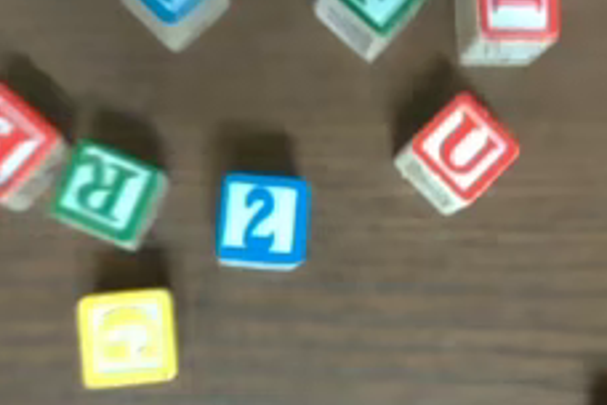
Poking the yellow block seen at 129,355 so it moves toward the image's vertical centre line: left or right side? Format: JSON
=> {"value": "left"}
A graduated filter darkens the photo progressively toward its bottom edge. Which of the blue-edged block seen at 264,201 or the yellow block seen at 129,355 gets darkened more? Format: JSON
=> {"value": "the yellow block"}
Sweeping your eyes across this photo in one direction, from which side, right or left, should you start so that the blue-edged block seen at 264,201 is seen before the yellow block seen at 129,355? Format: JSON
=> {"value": "right"}
